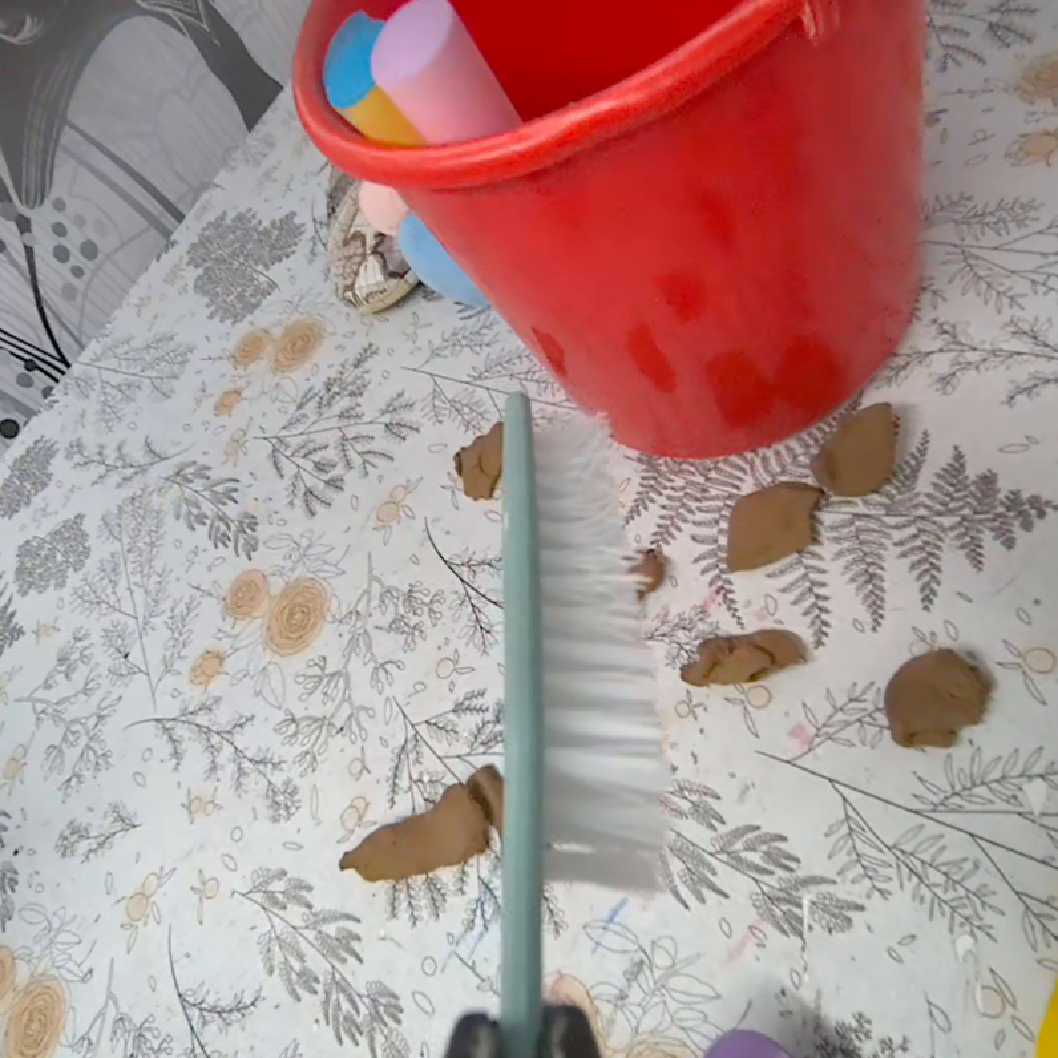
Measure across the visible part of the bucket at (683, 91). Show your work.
True span ≈ 19.8 cm
Endpoints: (296, 55), (919, 113)
Apparent span = √((919 - 296)² + (113 - 55)²) = 626 px
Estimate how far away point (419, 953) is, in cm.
33.3
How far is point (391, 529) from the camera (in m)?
0.439
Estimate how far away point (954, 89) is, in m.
0.403
